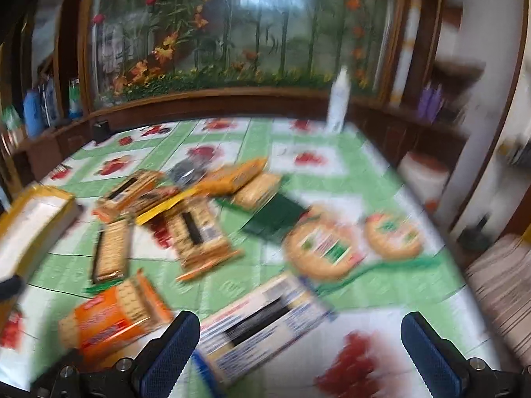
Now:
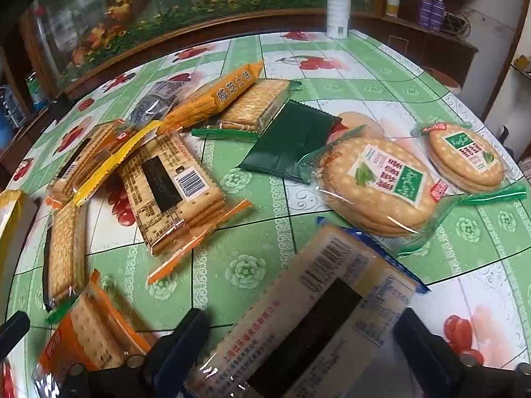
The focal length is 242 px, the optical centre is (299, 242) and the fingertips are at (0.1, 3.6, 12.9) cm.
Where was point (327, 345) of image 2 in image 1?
[267, 327]
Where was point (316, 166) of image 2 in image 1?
[284, 237]
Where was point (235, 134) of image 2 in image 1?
[241, 208]
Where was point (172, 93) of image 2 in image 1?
[203, 167]
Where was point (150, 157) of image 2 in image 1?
[186, 210]
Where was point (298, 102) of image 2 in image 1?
[284, 193]
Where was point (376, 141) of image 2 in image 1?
[324, 225]
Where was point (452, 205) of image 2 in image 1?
[370, 267]
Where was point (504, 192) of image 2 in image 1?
[417, 263]
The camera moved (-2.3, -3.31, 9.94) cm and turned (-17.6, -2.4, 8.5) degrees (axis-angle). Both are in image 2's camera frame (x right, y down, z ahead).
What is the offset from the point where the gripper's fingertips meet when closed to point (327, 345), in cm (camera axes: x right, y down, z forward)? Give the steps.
Match in image 1: (267, 327)
Lens distortion: small
Without the rotation = (267, 327) rotated by (17.6, 2.4, -8.5) degrees = (286, 252)
Disparity in y = 252 - 345 = -93 px
Pixels from centre = 252 - 242 = 10 px
Depth = (focal length * move down - pixels from centre * move ahead) / disparity = (242 * (-3.31) - 10 * 9.94) / (-93) = (-801.02 - 99.4) / (-93) = -900.42 / (-93) = 9.7 cm
Right of the camera ≈ 1.2 cm
Down from the camera ≈ 4.5 cm
Offset = (right, down, depth) - fingertips = (1.2, 4.5, 9.7) - (0.1, 3.6, 12.9) = (1.1, 0.9, -3.2) cm
Between the fingers? maybe
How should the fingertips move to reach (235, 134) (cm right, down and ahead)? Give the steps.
Match in image 1: (241, 208)
Lens distortion: too large to triangulate
Depth ≈ 16.8 cm
Right of the camera ≈ -4.9 cm
Down from the camera ≈ -8.3 cm
Offset = (right, down, depth) - fingertips = (-4.9, -8.3, 16.8) - (0.1, 3.6, 12.9) = (-5.0, -11.9, 3.9) cm
Between the fingers? no
